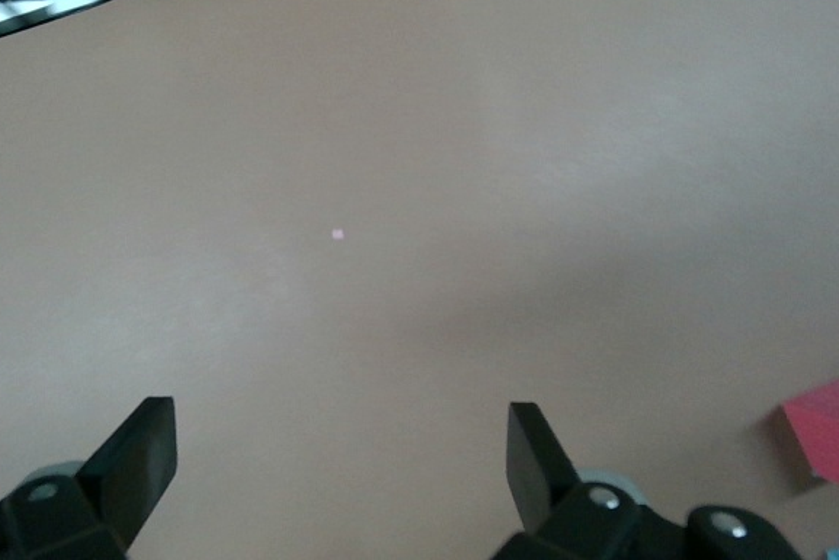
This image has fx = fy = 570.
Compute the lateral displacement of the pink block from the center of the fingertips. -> Right 0.338 metres.
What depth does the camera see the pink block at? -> 0.422 metres.
